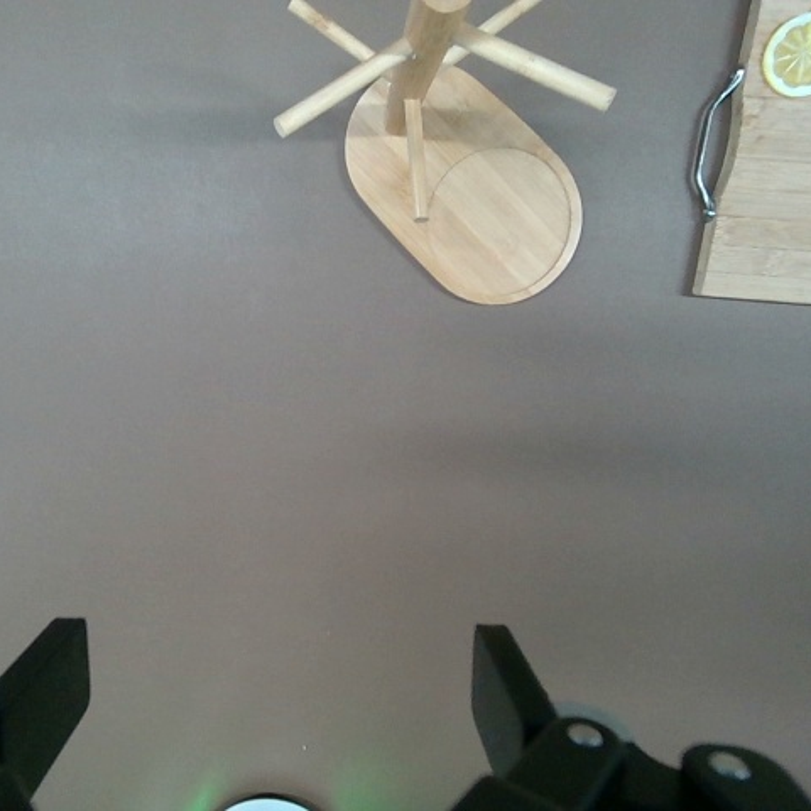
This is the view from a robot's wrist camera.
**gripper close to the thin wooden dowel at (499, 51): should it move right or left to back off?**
Left.

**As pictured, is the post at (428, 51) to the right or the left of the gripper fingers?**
Right.

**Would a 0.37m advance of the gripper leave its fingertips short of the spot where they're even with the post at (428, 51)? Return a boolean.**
False

